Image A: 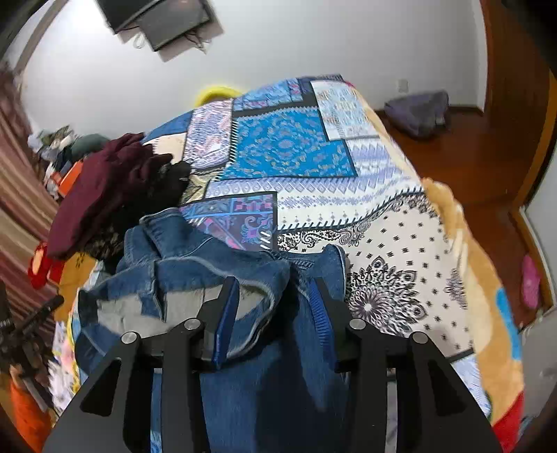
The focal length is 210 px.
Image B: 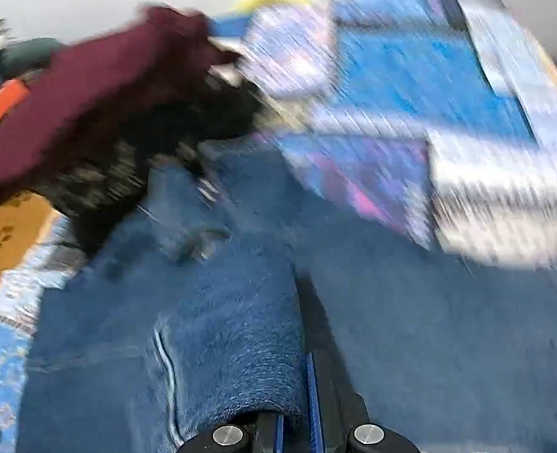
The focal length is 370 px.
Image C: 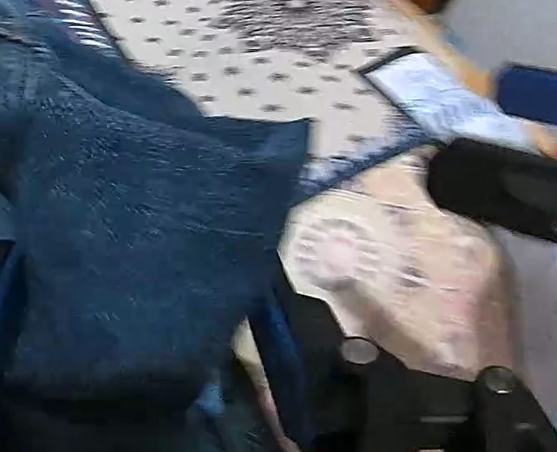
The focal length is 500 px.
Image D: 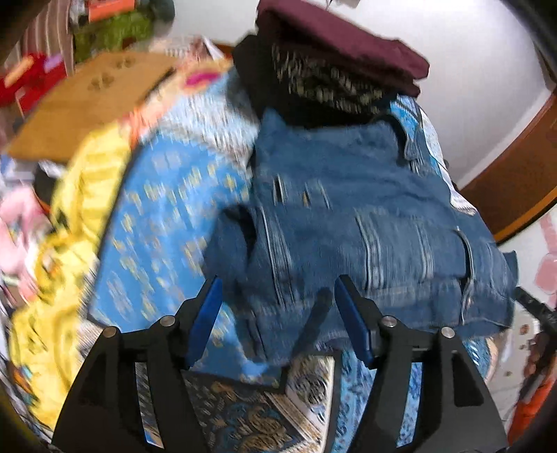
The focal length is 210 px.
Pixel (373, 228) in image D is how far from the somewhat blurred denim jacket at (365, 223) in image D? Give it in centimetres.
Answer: 0.7 centimetres
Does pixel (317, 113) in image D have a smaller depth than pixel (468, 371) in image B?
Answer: no
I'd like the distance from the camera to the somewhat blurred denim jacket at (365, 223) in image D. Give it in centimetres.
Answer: 14.4 centimetres
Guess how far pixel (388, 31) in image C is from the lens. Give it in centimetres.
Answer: 28.6 centimetres
